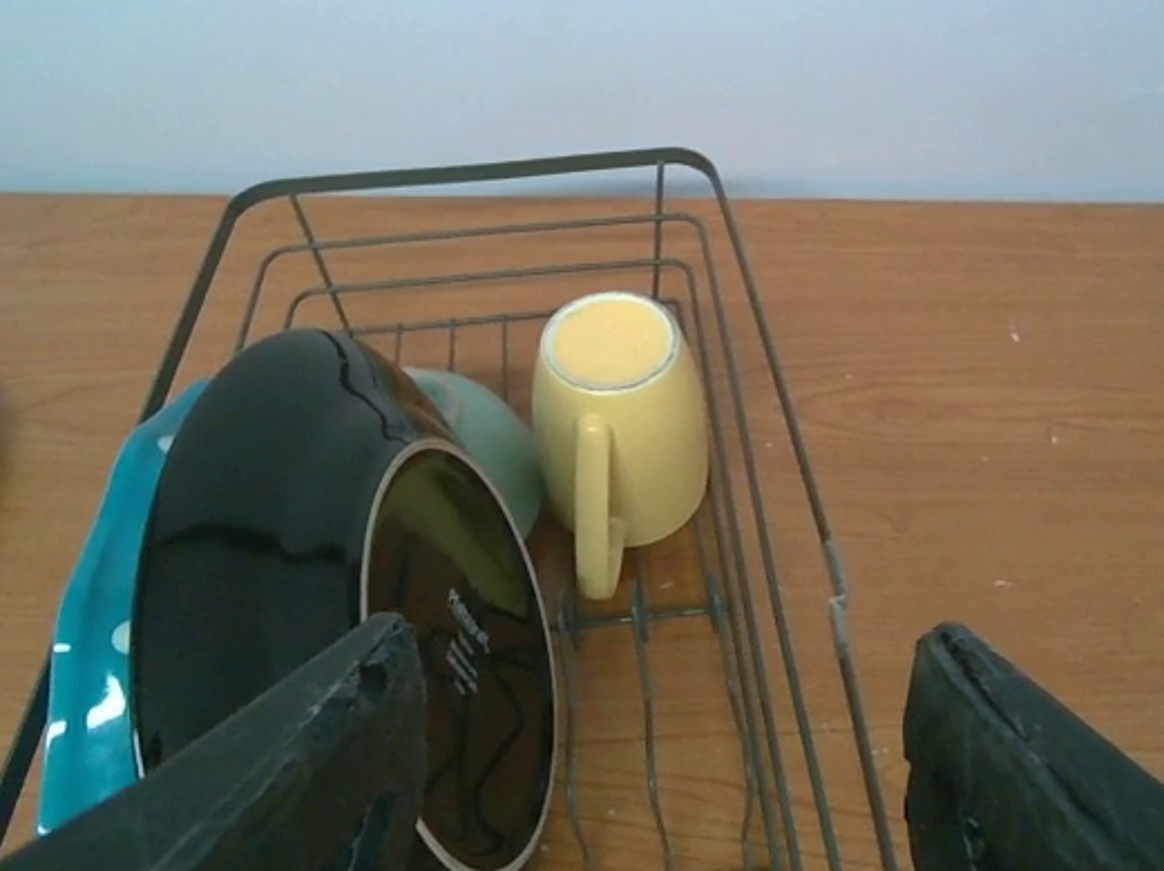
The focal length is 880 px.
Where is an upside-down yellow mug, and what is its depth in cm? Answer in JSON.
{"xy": [619, 407], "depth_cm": 34.8}
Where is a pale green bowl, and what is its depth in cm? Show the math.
Pixel: (490, 443)
Edge pixels: (447, 372), (542, 504)
Span in pixels = sqrt((542 - 447)^2 + (504 - 372)^2) = 163 px
Actual span ≈ 8.0 cm
Depth = focal length * actual span / span in pixels = 880 * 8.0 / 163 = 43.2 cm
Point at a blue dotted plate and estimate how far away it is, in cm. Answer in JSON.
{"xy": [81, 682], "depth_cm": 19.5}
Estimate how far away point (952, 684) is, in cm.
8.1
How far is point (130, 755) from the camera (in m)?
0.19
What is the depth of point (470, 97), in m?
0.58
